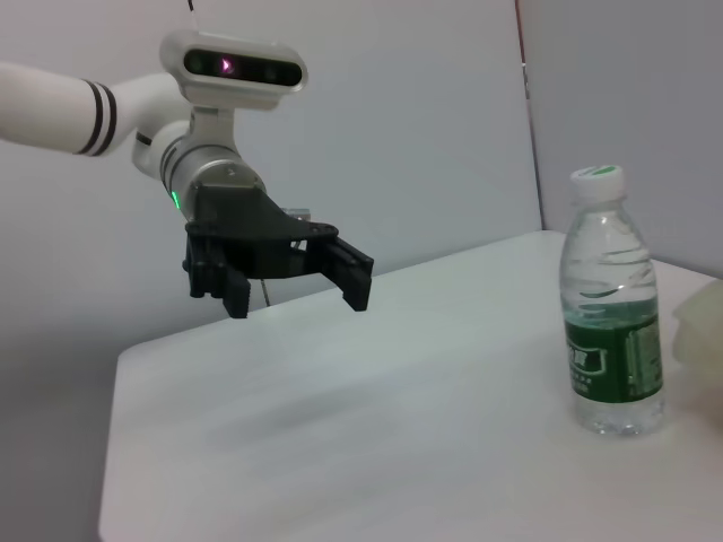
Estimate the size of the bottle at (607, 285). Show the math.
Real size: about 17.6 cm
Edges: (597, 167), (621, 433)
Size in pixels = sqrt((621 - 597)^2 + (433 - 167)^2) = 267 px
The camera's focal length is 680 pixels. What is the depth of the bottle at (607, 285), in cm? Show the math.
Depth = focal length * real size / size in pixels = 680 * 17.6 / 267 = 44.8 cm
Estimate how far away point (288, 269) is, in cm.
38.9
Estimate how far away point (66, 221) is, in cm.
80.9
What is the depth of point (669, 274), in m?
0.725
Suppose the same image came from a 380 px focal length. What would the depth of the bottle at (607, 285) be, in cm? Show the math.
Depth = focal length * real size / size in pixels = 380 * 17.6 / 267 = 25.0 cm
